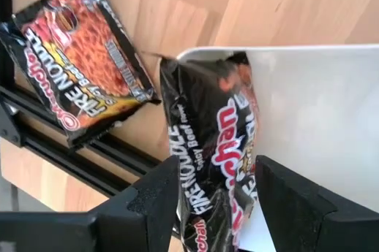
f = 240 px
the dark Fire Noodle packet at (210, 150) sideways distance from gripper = Left 0.2 centimetres.
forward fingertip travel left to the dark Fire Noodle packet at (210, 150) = 1.2 centimetres.
